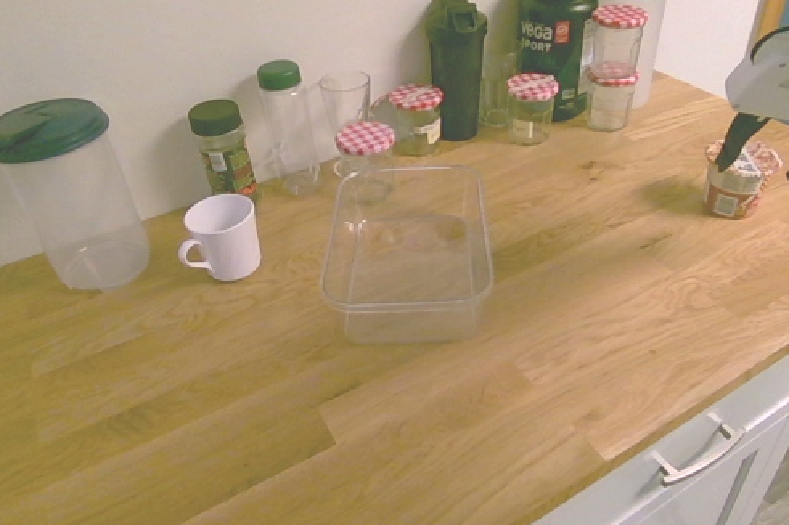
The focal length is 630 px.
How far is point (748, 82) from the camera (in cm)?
58.4
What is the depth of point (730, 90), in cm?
60.5
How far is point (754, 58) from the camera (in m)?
0.578
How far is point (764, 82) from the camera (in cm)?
58.1
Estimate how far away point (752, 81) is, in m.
0.581
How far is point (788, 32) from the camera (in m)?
0.550
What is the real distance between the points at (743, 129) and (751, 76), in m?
0.082
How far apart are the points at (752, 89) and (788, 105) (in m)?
0.044
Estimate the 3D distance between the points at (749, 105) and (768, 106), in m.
0.018
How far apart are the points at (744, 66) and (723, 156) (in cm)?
12.9
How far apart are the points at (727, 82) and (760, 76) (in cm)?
4.0
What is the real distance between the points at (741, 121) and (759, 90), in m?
0.067
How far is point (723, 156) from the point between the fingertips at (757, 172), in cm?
5.4
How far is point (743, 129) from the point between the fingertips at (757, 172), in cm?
9.1
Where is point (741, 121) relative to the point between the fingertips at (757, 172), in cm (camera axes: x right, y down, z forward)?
-4.9, -4.8, -6.0
